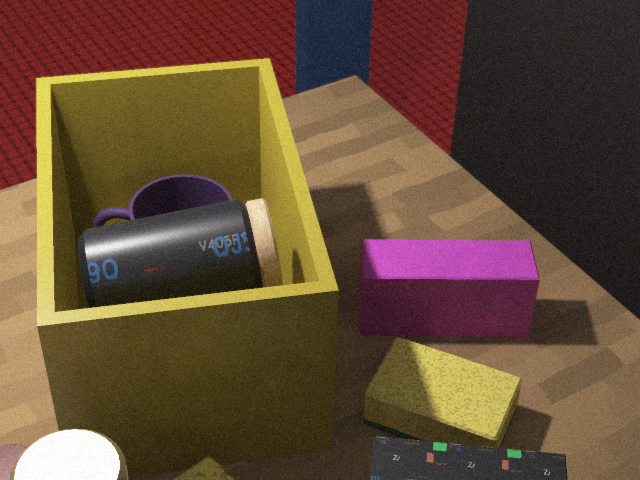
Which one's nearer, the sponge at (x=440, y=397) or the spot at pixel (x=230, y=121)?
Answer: Out of the sponge at (x=440, y=397) and the spot at pixel (x=230, y=121), closest to the camera is the sponge at (x=440, y=397).
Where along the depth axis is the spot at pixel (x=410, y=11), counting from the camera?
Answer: The z-distance from the camera to the spot at pixel (x=410, y=11) is 316.4 centimetres.
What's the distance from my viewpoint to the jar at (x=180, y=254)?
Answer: The distance between the lens and the jar at (x=180, y=254) is 79.8 centimetres.
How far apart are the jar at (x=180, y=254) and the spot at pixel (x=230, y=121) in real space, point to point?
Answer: The direct distance between the jar at (x=180, y=254) and the spot at pixel (x=230, y=121) works out to 23.3 centimetres.
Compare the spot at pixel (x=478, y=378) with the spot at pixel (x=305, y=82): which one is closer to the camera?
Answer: Of the spot at pixel (x=478, y=378) and the spot at pixel (x=305, y=82), the lower depth value goes to the spot at pixel (x=478, y=378).
